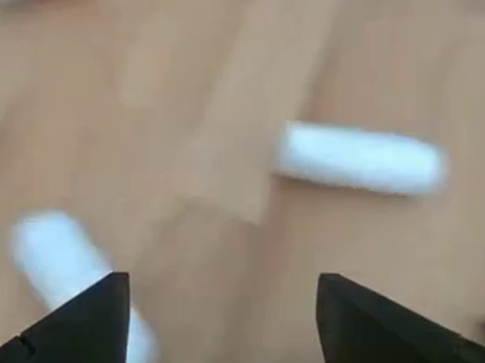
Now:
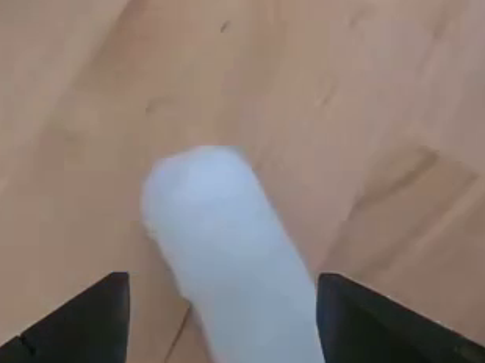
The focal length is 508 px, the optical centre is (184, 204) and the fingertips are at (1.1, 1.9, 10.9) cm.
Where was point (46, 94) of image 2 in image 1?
out of view
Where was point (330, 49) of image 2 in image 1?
[130, 141]
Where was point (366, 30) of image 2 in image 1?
[151, 126]
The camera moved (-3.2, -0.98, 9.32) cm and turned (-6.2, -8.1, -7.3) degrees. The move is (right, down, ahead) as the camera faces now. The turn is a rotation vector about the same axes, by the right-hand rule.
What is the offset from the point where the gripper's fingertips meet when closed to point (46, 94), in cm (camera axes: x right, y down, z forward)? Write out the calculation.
Same point in image 1: out of view, so can't triangulate
Depth ≈ 15.7 cm
Right of the camera = (x - centre x) · depth / focal length = (46 - 184) · 15.7 / 508 = -4.3 cm
Down from the camera = (y - centre y) · depth / focal length = (94 - 204) · 15.7 / 508 = -3.4 cm
Offset = (right, down, depth) - fingertips = (-4.3, -3.4, 15.7) - (1.1, 1.9, 10.9) = (-5.4, -5.3, 4.8) cm
Would closing now pinch that exact spot? no
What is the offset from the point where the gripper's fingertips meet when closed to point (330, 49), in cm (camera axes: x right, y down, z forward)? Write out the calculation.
Same point in image 1: (130, 141)
Lens distortion: small
With the camera's turn undone = (130, 141) rotated by (6.2, 8.1, 7.3) degrees = (214, 83)
Disparity in x = 214 - 330 = -116 px
Pixels from centre = 214 - 184 = 30 px
Depth = (focal length · move right - pixels from centre · move ahead) / disparity = (508 · (-3.2) - 30 · 9.32) / (-116) = (-1625.6 - 279.6) / (-116) = -1905.2 / (-116) = 16.4 cm
Right of the camera = (x - centre x) · depth / focal length = (330 - 184) · 16.4 / 508 = 4.7 cm
Down from the camera = (y - centre y) · depth / focal length = (49 - 204) · 16.4 / 508 = -5.0 cm
Offset = (right, down, depth) - fingertips = (4.7, -5.0, 16.4) - (1.1, 1.9, 10.9) = (3.6, -6.9, 5.5) cm
Would closing now pinch that exact spot? no
